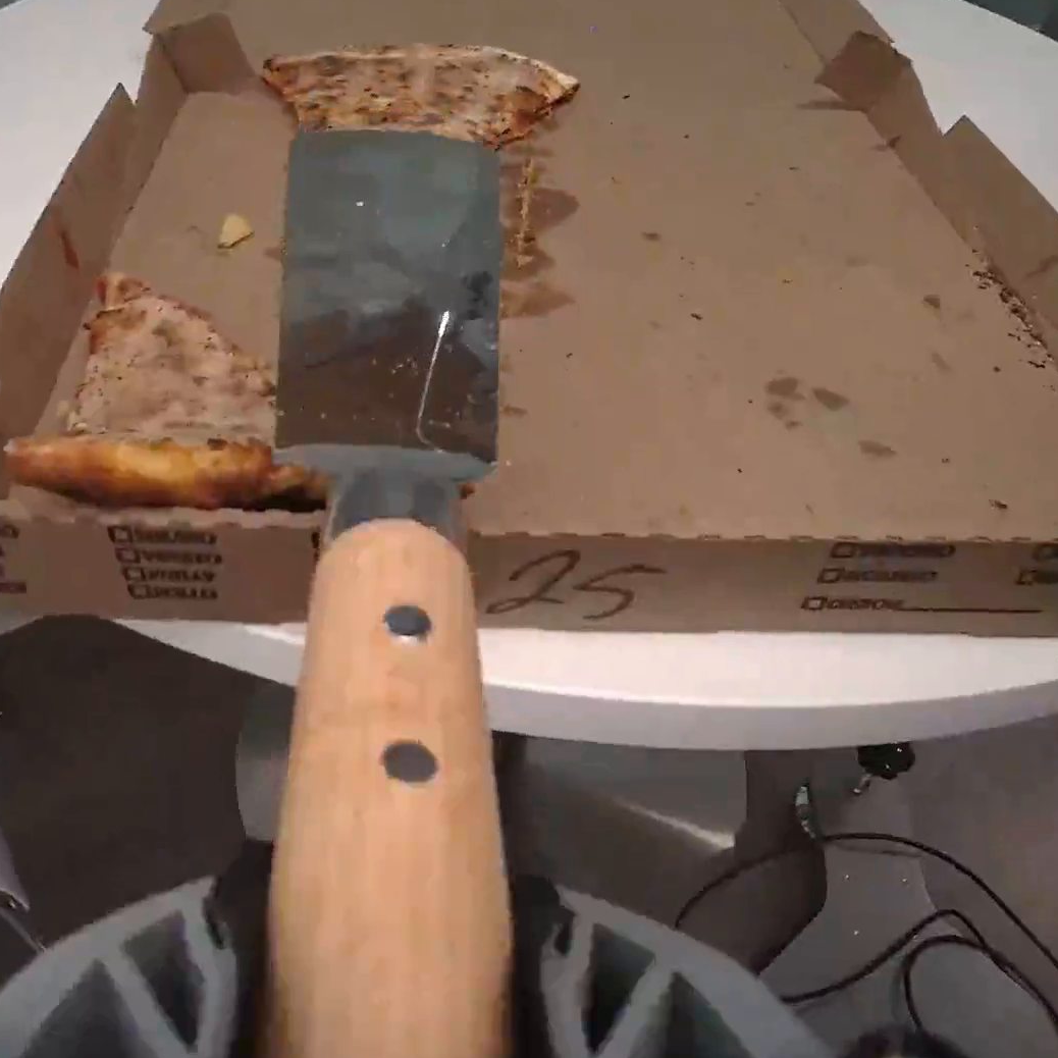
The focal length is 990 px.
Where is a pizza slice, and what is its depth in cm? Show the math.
Pixel: (451, 90)
Edge pixels: (263, 75), (561, 103)
Apparent span = sqrt((561 - 263)**2 + (103 - 75)**2) = 299 px
Actual span ~ 16.8 cm
Distance from the camera = focal length * actual span / apparent span = 990 * 16.8 / 299 = 55.6 cm
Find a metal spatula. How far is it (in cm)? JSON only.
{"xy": [387, 933], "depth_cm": 10.2}
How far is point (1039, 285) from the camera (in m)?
0.41
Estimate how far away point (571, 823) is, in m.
1.07
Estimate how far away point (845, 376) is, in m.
0.38
